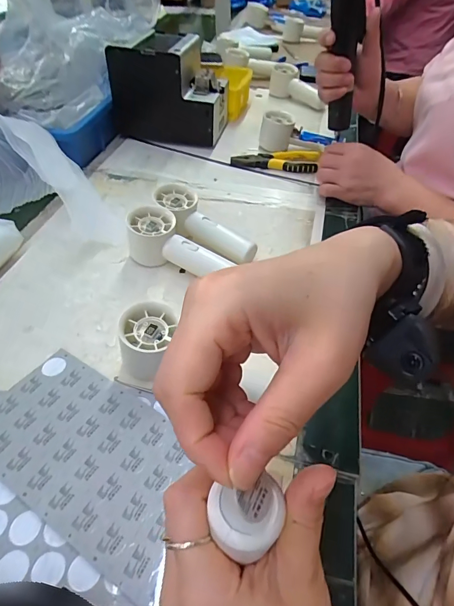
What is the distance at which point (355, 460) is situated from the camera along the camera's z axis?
325 millimetres

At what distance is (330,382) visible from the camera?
0.472ft

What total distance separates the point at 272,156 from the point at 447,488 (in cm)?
52.1

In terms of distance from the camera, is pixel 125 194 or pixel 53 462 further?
pixel 125 194

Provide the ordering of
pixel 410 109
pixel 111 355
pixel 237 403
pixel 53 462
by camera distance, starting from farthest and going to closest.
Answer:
1. pixel 410 109
2. pixel 111 355
3. pixel 53 462
4. pixel 237 403

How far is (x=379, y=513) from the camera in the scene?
38.0cm

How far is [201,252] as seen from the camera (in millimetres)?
447

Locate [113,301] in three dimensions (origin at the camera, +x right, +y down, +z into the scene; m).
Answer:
(-0.128, -0.002, 0.440)

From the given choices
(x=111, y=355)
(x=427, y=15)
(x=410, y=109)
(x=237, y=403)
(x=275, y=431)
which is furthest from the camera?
(x=427, y=15)

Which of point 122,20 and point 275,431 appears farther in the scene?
point 122,20

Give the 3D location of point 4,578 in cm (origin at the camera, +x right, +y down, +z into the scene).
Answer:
(-14.9, 18.5, 26.2)

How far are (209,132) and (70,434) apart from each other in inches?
21.38

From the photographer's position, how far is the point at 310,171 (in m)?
0.646

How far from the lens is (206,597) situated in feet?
0.489

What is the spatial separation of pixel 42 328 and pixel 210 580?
325 mm

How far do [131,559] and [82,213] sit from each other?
39.8cm

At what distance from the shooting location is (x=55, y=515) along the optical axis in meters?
0.287

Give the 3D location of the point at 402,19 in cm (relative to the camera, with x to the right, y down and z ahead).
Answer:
(62.3, -100.6, 138.5)

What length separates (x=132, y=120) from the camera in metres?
0.682

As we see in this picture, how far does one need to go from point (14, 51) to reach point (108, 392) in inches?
27.22

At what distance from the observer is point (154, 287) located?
451 millimetres

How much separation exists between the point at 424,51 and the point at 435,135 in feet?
3.963

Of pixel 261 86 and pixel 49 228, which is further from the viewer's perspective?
pixel 261 86
